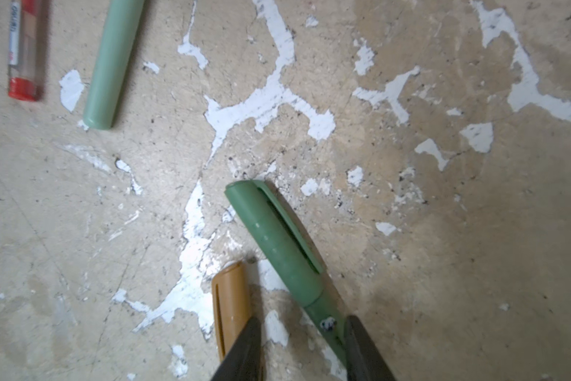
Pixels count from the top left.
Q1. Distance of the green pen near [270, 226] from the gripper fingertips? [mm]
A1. Around 40 mm.

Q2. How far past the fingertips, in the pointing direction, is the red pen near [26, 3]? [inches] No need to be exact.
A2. Around 3 in.

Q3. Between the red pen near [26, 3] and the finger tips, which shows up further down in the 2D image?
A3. The finger tips.

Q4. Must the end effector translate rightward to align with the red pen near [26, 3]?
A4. No.

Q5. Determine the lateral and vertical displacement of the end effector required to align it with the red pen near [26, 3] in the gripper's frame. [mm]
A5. 123 mm left; 109 mm up.

